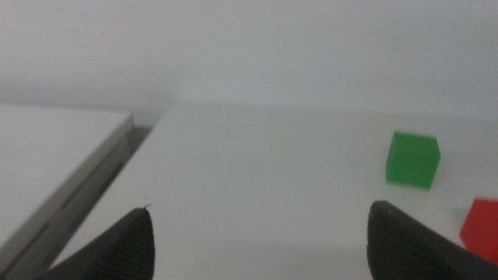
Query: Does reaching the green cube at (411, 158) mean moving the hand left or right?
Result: right
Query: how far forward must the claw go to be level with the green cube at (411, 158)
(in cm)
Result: about 28.3 cm
